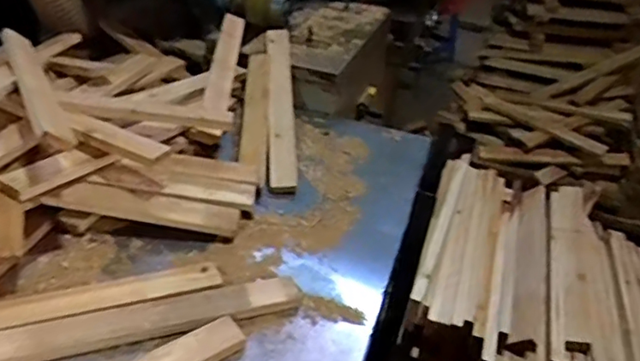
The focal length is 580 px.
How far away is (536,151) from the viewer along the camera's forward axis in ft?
7.60

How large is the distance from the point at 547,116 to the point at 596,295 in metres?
1.45

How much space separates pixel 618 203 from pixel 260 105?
1.66m

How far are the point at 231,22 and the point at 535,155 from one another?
138.5cm

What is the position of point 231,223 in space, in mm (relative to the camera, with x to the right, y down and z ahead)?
(-153, 74, 1010)

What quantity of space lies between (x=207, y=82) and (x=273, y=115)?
0.17 m

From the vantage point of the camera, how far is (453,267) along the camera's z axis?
110.9 centimetres

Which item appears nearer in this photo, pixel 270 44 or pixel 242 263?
pixel 242 263

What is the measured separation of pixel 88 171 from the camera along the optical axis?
3.256ft

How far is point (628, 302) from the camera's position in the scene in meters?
1.17

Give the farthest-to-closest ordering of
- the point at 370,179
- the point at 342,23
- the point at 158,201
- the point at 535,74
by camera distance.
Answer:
the point at 535,74, the point at 342,23, the point at 370,179, the point at 158,201

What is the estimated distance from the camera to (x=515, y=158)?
7.712 ft

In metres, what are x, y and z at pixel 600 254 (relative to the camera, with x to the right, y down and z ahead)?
(0.607, 0.160, 1.266)

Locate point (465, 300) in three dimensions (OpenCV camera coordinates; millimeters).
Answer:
(262, 216, 1051)

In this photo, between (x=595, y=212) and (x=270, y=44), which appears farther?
(x=595, y=212)

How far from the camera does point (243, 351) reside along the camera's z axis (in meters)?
0.81

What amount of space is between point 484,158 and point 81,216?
71.68 inches

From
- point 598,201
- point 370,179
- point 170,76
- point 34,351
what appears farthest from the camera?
point 598,201

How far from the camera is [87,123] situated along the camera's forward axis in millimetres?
1006

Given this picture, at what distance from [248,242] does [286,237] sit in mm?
73

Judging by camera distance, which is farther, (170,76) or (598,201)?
(598,201)

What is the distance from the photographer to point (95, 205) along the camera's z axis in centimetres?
97.6

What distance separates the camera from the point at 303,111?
149.1 centimetres
